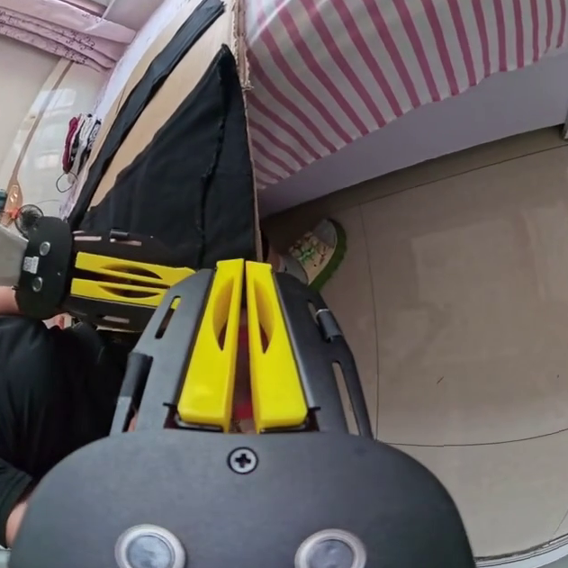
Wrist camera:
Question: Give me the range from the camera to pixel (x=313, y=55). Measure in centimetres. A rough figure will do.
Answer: 37 cm

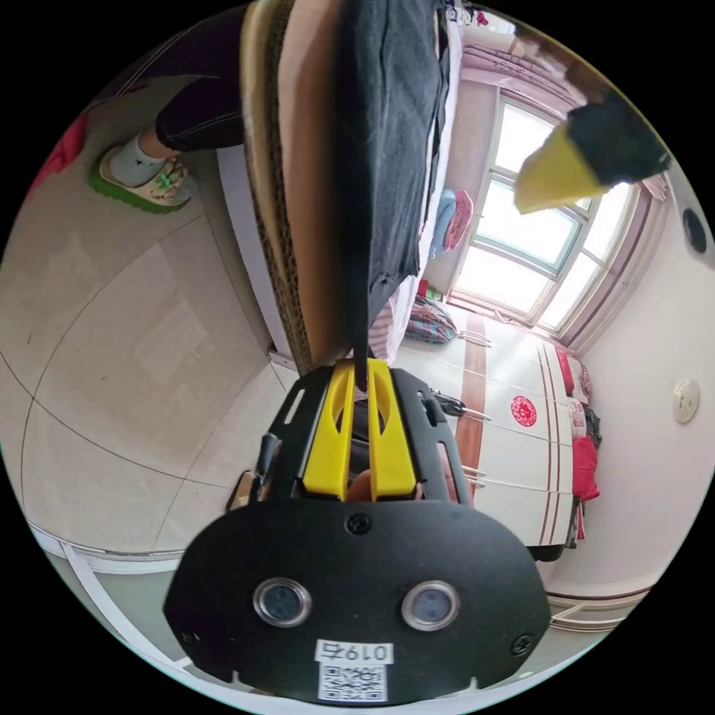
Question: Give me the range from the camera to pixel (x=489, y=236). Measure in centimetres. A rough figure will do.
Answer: 289 cm

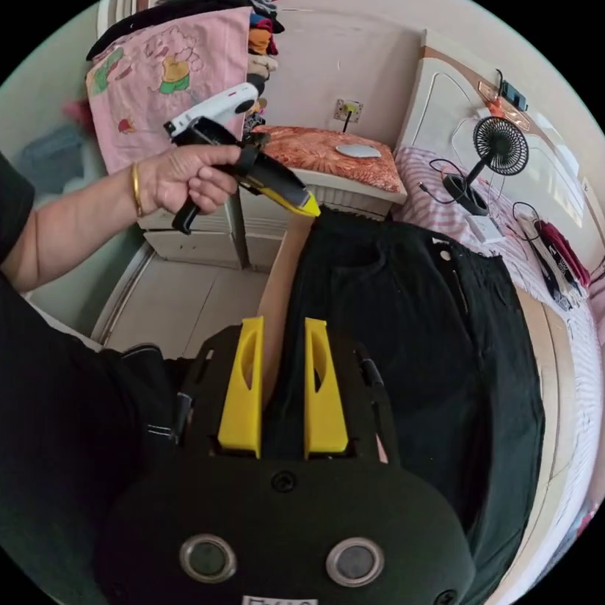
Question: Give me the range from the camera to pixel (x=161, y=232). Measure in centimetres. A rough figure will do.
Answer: 115 cm

